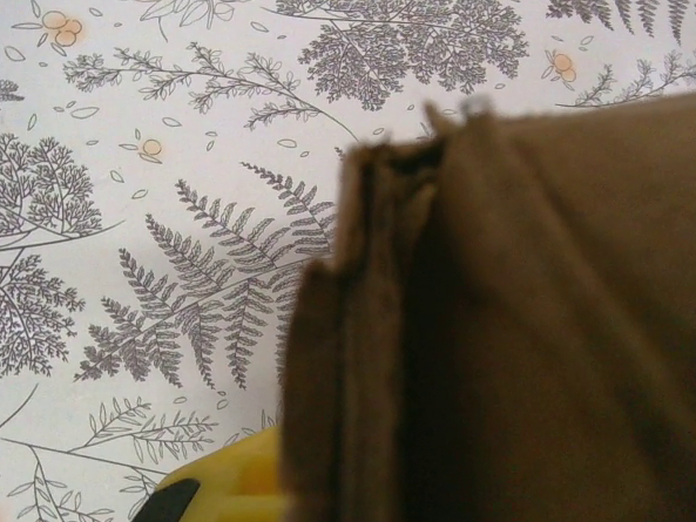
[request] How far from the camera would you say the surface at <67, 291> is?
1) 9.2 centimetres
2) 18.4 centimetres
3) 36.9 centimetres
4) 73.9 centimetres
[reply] 2)
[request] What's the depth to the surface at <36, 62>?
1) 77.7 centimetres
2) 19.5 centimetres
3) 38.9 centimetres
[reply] 2)
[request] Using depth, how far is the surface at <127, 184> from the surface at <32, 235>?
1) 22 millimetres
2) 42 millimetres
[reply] 2)
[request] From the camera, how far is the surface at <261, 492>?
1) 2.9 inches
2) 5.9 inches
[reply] 1)
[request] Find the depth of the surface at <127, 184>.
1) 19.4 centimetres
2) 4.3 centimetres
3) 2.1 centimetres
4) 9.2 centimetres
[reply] 1)
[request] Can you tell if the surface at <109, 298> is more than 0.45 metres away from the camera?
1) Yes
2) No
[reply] 2)
